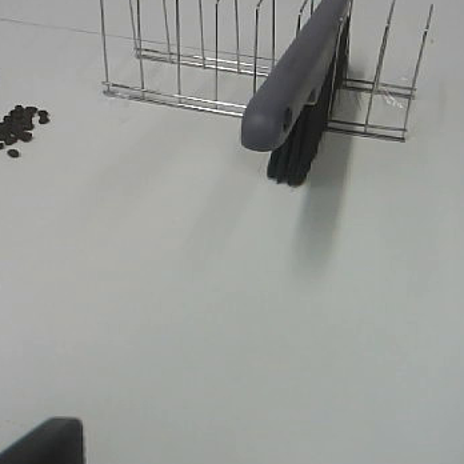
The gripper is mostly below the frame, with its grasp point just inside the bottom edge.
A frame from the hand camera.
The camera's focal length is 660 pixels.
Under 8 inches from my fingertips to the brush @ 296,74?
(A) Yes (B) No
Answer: (B)
